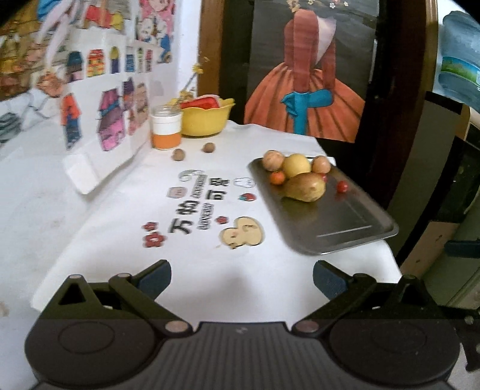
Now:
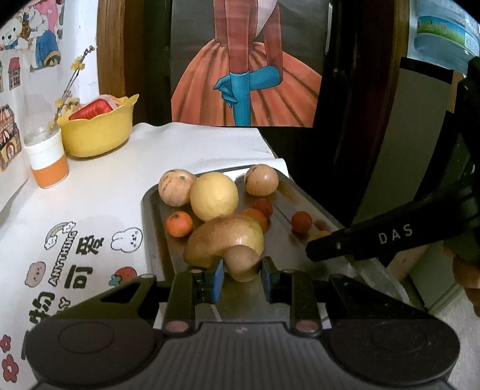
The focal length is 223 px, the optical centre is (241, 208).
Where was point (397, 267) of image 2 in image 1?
[410, 266]
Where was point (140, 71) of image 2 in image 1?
[224, 79]
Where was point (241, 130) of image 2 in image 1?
[303, 136]
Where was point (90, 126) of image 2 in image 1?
[203, 114]
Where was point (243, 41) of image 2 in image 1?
[306, 67]
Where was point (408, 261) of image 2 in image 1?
[421, 263]
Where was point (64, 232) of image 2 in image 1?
[194, 174]
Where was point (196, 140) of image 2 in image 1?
[273, 138]
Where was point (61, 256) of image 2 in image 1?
[197, 185]
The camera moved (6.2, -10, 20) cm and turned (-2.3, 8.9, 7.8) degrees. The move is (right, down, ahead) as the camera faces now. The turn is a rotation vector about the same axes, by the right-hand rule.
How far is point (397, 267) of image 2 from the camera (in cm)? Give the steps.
In image 1: (410, 266)
Lens distortion: too large to triangulate
Estimated depth ~ 71.8 cm
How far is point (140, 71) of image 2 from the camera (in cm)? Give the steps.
In image 1: (224, 79)
Lens distortion: too large to triangulate
Estimated depth ~ 58.1 cm
